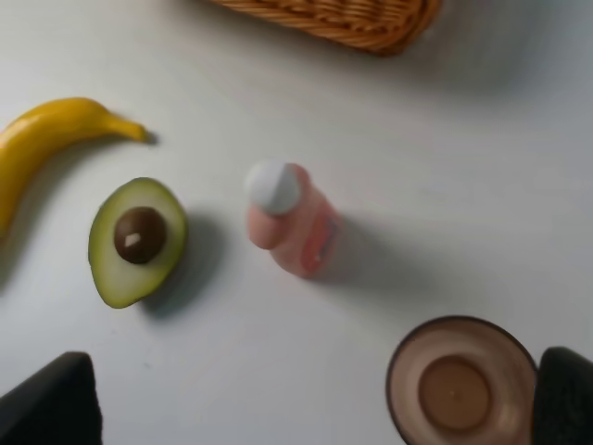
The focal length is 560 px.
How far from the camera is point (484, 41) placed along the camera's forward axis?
41.2 cm

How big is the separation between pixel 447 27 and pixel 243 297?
0.248m

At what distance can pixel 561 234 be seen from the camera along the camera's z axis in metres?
0.363

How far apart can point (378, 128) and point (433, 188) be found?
61mm

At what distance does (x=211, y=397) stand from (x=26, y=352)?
0.485 feet

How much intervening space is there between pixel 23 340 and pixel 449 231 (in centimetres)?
31.9

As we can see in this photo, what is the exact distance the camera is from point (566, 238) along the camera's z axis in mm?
361

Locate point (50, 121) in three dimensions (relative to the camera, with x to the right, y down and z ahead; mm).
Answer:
(-191, -78, 438)

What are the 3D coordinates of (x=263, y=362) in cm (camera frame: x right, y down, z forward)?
(-2.4, 9.4, 38.2)

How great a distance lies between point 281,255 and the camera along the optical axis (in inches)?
13.19

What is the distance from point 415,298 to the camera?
373 mm

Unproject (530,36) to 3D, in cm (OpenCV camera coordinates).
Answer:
(16.5, -13.3, 40.5)

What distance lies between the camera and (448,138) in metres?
0.397

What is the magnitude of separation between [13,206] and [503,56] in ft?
1.265

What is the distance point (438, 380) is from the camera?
360mm

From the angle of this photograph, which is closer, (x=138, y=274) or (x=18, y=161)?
(x=138, y=274)

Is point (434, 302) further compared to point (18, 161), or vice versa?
point (18, 161)

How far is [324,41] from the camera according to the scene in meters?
0.441

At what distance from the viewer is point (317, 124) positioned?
42.1cm

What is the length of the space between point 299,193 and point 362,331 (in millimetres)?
125
